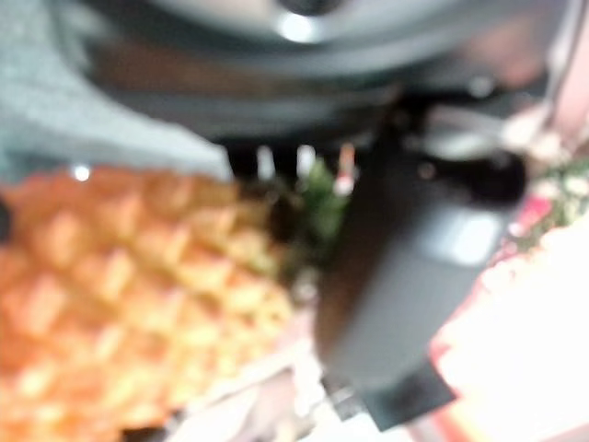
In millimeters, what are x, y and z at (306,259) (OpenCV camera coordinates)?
(-1, 10, 102)

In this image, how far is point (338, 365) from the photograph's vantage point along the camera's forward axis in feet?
0.293

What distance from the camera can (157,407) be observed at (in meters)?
0.088

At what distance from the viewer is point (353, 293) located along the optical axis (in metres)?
0.072

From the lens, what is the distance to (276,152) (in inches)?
4.40

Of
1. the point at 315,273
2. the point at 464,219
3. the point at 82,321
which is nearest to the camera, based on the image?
the point at 464,219

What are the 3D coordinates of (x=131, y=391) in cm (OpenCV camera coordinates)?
(-4.9, 4.4, 7.8)

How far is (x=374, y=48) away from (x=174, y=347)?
89 millimetres

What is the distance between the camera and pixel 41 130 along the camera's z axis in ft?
1.465

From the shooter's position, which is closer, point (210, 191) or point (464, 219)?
point (464, 219)

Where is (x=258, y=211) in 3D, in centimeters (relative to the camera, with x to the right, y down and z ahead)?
(-1.8, -0.7, 9.8)

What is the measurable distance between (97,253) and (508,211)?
0.100 m

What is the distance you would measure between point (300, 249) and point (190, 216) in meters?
0.039

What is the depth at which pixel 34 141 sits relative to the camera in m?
0.453

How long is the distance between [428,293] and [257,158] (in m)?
0.089

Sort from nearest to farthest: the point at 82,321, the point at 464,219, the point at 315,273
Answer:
the point at 464,219 → the point at 82,321 → the point at 315,273

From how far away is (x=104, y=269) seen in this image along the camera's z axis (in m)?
0.078

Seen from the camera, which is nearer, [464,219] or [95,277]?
[464,219]

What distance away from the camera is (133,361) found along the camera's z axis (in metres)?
0.077

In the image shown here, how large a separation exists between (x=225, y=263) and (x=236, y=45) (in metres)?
0.060

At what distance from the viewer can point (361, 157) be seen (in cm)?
7.1

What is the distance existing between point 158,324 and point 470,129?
9.0cm
